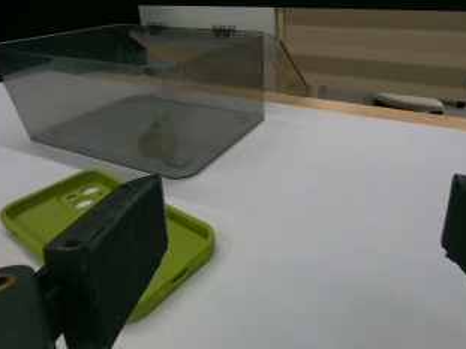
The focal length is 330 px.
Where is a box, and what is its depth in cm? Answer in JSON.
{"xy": [137, 96], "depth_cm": 24.6}
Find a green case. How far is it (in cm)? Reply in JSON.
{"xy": [36, 217], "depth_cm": 24.0}
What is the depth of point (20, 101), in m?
0.324
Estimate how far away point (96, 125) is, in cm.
28.6
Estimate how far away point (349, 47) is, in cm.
135.9
